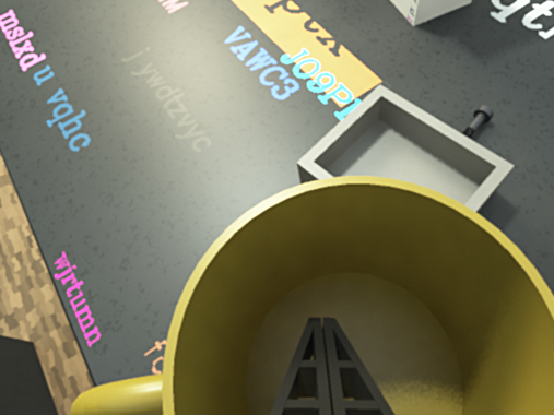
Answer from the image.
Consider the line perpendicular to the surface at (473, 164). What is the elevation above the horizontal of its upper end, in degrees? 0°
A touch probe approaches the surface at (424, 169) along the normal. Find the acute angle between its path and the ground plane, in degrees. 90°
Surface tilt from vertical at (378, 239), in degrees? 0°
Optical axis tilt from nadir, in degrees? 27°
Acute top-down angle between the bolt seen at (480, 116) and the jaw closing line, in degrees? 50°
